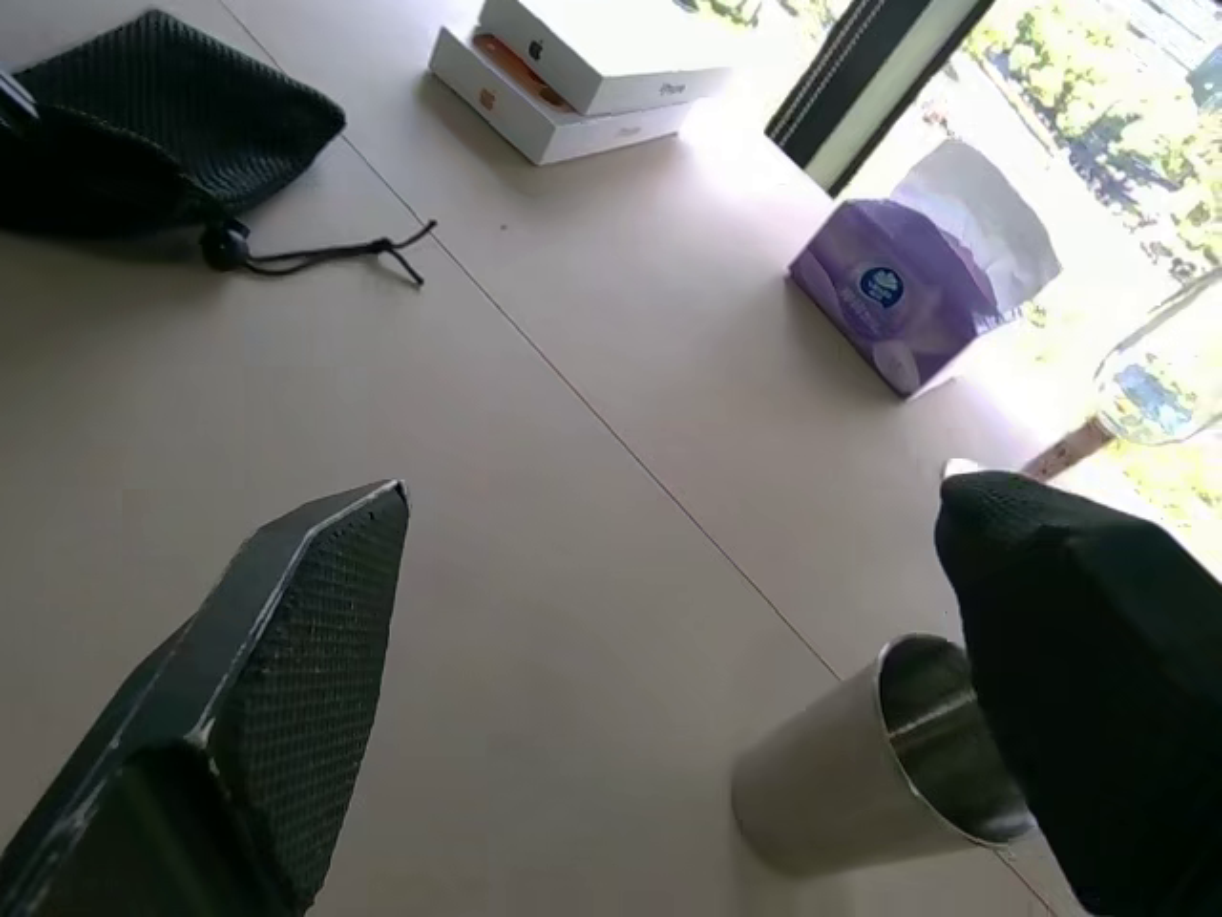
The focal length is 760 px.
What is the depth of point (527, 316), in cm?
33.9
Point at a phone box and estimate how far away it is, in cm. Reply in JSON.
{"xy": [478, 65], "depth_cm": 40.7}
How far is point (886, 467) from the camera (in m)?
0.41
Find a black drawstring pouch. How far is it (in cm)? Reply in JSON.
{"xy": [100, 153], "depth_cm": 24.3}
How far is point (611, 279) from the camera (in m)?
0.39
